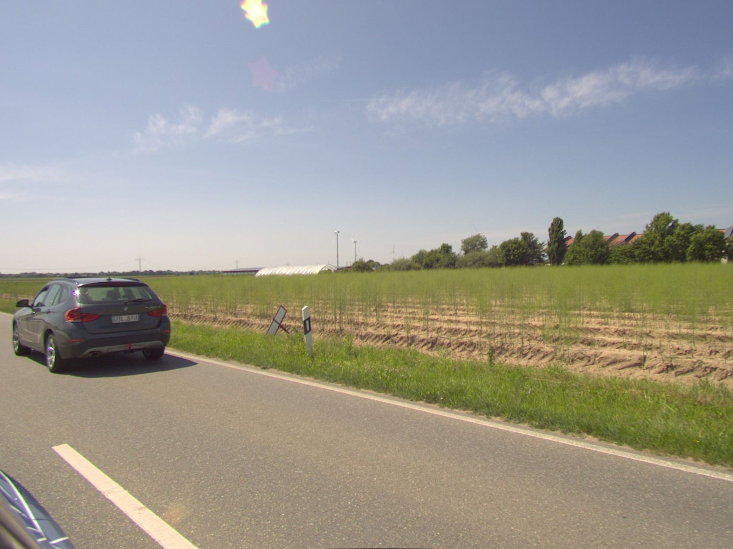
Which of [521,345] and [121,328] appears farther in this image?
[521,345]

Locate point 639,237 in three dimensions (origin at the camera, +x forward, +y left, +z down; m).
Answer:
(78.03, -47.68, -6.31)

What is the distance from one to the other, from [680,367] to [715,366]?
459 millimetres

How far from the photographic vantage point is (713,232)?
227 feet

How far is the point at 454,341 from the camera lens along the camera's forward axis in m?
10.3

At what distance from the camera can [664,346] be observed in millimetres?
9041

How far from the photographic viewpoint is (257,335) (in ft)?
32.2

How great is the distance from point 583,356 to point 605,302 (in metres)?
6.36

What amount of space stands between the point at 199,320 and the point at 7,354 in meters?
5.88

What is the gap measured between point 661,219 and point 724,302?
77.1 m

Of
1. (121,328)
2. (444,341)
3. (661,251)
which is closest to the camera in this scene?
(121,328)

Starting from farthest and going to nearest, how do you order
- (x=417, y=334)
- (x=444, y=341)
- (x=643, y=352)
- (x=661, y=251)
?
(x=661, y=251) > (x=417, y=334) > (x=444, y=341) > (x=643, y=352)

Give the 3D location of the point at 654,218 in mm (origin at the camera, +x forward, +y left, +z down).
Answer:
(76935, -49675, -9394)

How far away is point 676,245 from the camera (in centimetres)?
7285

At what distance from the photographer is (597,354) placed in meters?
8.09

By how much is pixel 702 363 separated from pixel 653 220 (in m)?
82.8

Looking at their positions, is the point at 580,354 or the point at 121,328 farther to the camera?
the point at 580,354

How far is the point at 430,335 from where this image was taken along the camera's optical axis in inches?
425

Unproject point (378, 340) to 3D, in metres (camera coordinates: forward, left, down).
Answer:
(11.69, -0.32, 1.65)

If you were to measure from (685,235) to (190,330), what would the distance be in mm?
85305

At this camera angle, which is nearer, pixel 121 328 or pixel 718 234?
pixel 121 328

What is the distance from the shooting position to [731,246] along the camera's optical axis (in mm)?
69489

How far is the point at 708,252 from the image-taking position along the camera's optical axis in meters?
69.6
